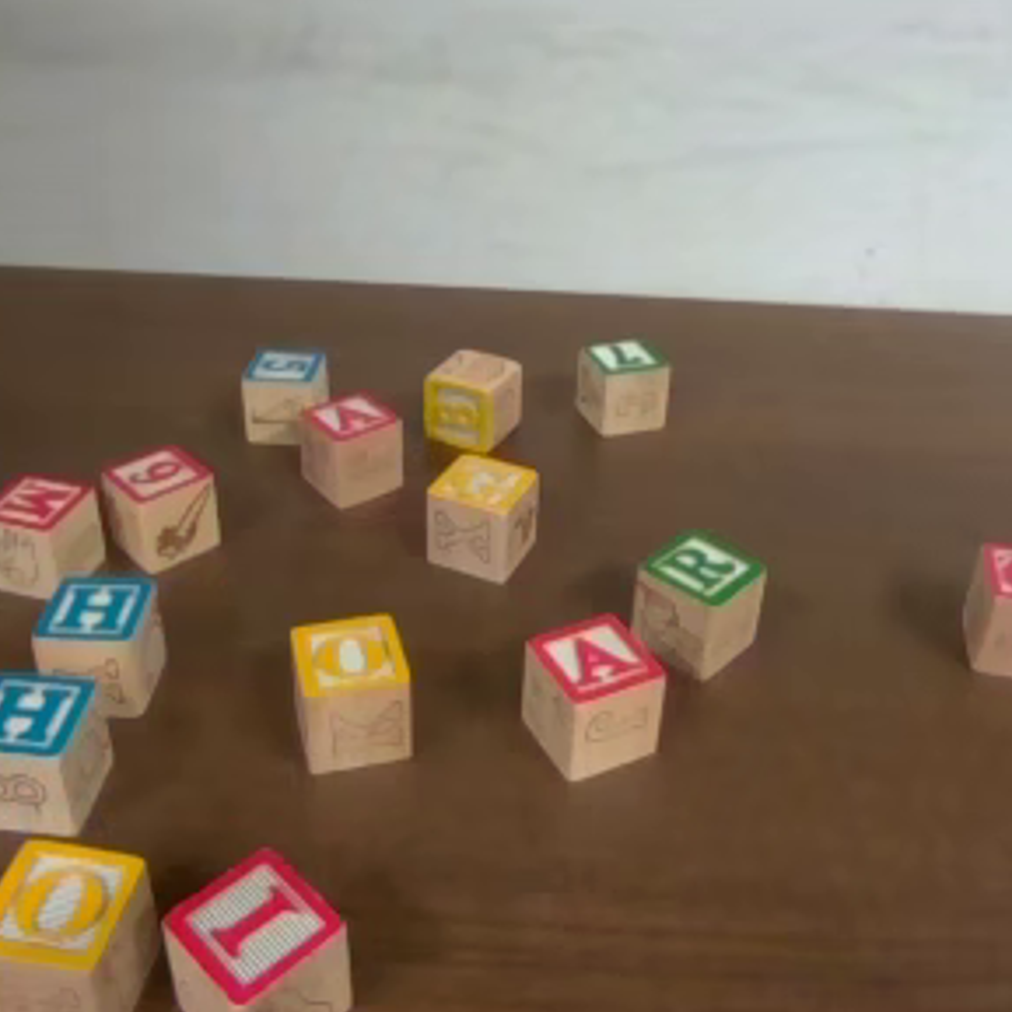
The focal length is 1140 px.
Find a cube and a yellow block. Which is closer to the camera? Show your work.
Cube: at (597, 681), depth ≈ 31.4 cm
Yellow block: at (57, 901), depth ≈ 25.2 cm
Depths: 25.2 < 31.4
Answer: yellow block
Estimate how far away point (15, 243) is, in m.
0.650
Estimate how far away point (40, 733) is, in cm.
29.4
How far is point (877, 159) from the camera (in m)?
0.571
